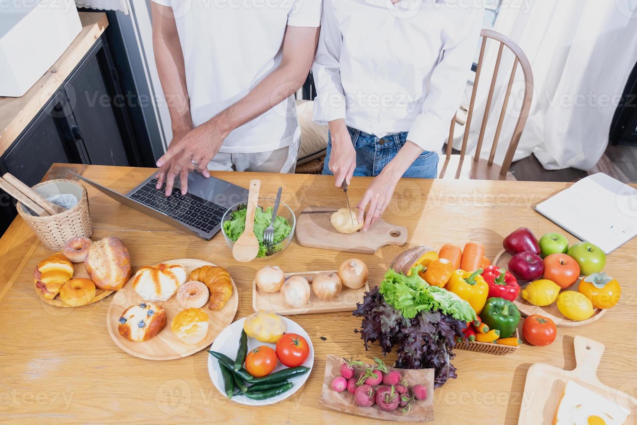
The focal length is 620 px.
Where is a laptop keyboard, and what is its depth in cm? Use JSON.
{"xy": [181, 206], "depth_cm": 152.8}
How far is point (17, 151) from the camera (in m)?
1.763
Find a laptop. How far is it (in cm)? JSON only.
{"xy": [183, 206], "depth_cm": 153.1}
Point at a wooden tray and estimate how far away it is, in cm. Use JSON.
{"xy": [171, 307], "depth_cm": 132.5}
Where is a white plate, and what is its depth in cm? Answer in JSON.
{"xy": [230, 350], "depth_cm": 123.5}
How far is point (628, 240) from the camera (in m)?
1.457
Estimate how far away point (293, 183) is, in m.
1.636
